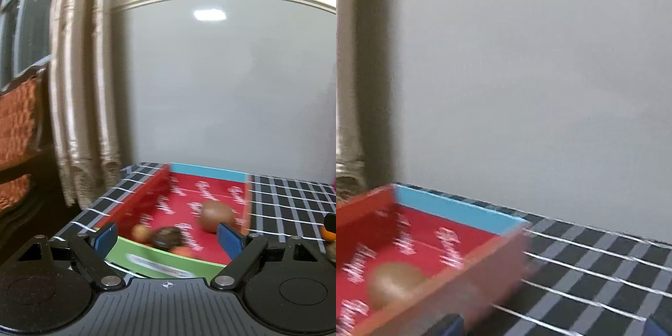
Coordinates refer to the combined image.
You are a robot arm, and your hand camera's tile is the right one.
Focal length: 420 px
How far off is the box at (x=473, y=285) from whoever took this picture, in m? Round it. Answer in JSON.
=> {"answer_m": 0.30}
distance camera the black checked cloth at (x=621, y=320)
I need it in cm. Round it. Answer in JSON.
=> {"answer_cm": 31}
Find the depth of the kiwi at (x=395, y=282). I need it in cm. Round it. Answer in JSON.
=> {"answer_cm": 28}
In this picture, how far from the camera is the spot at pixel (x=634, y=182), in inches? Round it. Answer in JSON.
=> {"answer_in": 19}
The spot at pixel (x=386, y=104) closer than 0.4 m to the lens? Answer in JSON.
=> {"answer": false}
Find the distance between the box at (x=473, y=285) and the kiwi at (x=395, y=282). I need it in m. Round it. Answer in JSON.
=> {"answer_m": 0.06}
